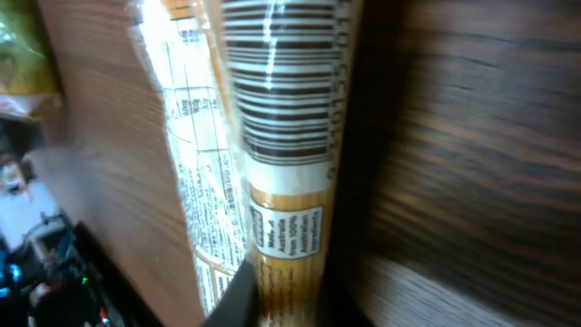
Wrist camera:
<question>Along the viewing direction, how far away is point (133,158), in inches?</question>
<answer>8.5 inches</answer>
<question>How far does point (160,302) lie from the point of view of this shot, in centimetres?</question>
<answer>29.5 centimetres</answer>
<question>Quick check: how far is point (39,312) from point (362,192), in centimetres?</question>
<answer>44.7 centimetres</answer>
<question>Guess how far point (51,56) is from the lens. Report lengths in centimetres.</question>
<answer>28.0 centimetres</answer>
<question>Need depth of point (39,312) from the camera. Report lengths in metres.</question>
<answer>0.351 metres</answer>
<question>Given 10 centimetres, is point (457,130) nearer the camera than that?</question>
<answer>yes</answer>
